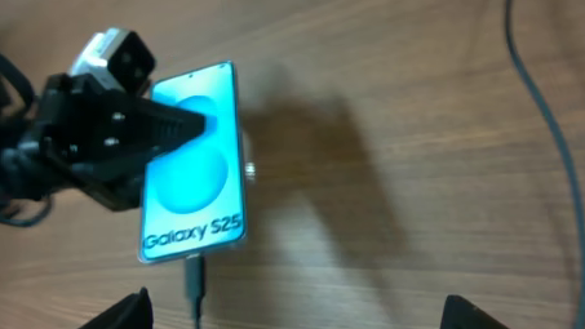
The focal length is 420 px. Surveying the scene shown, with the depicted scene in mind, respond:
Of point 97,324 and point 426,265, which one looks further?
point 426,265

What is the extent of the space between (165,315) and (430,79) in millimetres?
325

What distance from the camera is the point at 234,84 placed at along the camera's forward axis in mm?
301

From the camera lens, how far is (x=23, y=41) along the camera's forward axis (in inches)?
29.39

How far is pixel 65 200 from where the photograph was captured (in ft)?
1.826

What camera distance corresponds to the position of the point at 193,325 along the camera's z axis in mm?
386

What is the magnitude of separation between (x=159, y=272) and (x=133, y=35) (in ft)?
0.764

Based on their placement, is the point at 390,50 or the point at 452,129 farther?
the point at 390,50

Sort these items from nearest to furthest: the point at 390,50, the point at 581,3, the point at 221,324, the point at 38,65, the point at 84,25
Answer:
the point at 581,3 < the point at 390,50 < the point at 221,324 < the point at 84,25 < the point at 38,65

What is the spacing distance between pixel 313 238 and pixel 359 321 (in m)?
0.072

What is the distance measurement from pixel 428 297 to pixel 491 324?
0.217 meters

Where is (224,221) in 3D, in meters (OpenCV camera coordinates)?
(-0.040, 0.033, 0.246)

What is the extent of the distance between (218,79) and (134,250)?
0.246 meters

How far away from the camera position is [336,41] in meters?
0.361

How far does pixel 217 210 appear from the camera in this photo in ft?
0.821

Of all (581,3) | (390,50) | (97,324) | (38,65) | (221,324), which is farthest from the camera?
(38,65)

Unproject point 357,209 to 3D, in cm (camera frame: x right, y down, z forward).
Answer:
(4.9, 3.4, 31.9)

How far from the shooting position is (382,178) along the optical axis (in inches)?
12.28

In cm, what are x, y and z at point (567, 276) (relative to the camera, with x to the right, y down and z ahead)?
(15.7, 6.4, 23.7)

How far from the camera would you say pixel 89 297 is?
484 millimetres

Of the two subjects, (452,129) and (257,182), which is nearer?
(452,129)

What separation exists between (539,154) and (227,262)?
0.262 meters

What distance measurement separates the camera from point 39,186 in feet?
0.971
